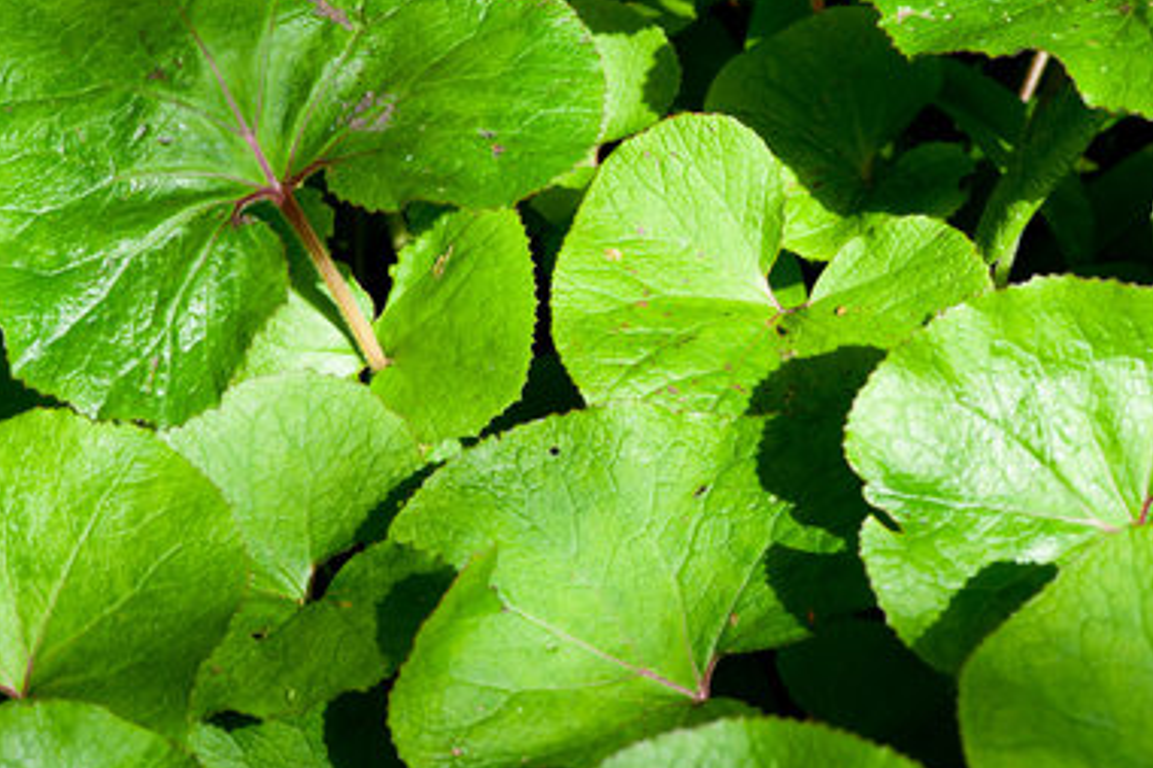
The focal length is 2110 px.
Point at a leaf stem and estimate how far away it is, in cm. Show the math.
Pixel: (335, 280)
Edge pixels: (280, 189), (383, 368)
Apparent size = sqrt((383 - 280)^2 + (368 - 189)^2) = 207 px
Real size: about 5.5 cm
Depth = focal length * real size / apparent size = 2110 * 5.5 / 207 = 56.1 cm
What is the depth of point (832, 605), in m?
0.51
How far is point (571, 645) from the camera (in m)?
0.50
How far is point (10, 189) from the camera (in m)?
0.54
